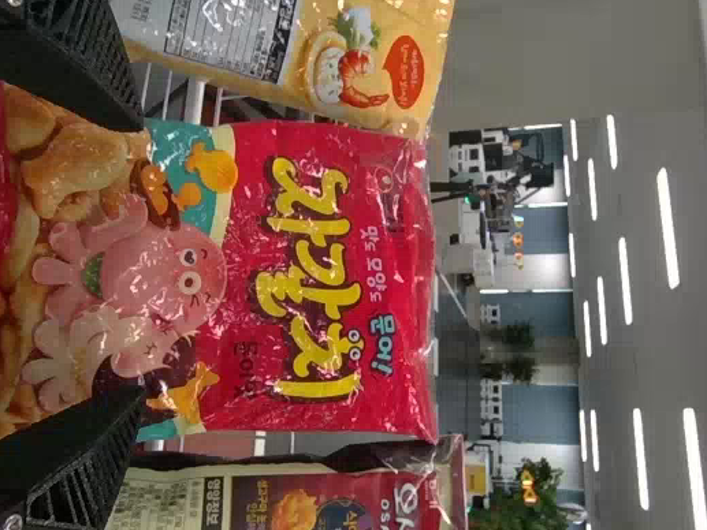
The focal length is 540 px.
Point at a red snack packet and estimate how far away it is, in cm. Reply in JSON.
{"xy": [241, 269], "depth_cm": 25.8}
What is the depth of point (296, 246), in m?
0.271
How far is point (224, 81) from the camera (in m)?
0.300
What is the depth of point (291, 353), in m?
0.257
